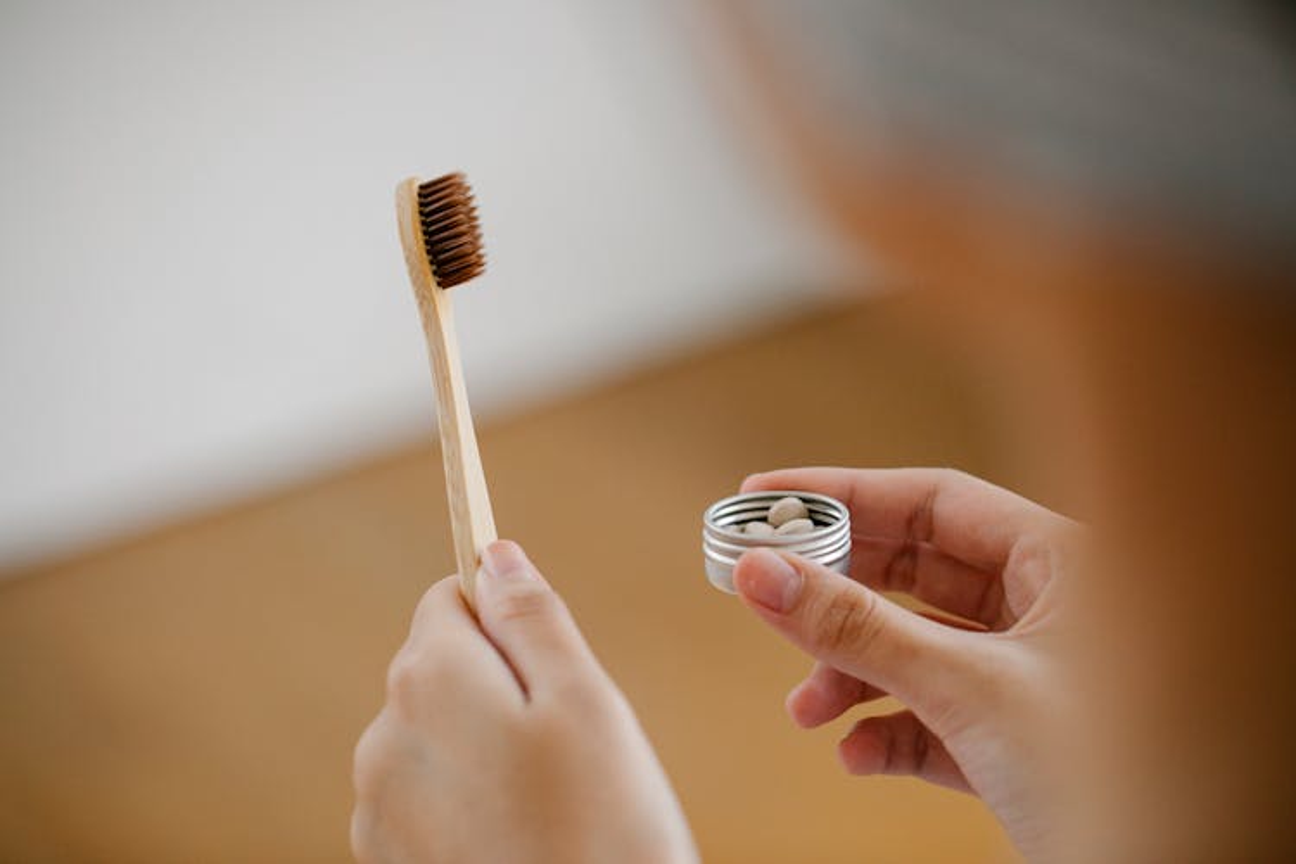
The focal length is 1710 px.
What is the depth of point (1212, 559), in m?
0.22
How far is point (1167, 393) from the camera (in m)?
0.22
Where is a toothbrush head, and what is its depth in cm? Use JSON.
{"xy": [441, 230], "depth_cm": 44.4}
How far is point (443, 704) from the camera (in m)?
0.38
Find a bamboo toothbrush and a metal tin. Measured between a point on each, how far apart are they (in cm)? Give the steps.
Bamboo toothbrush: at (434, 277), depth ≈ 45.0 cm
Metal tin: at (756, 508), depth ≈ 49.2 cm
Gap in the image plane ≈ 10.8 cm
Depth gap = 49.2 - 45.0 = 4.2 cm
Total distance = sqrt(gap in the image plane^2 + depth gap^2) = sqrt(10.8^2 + 4.2^2) = 11.6 cm
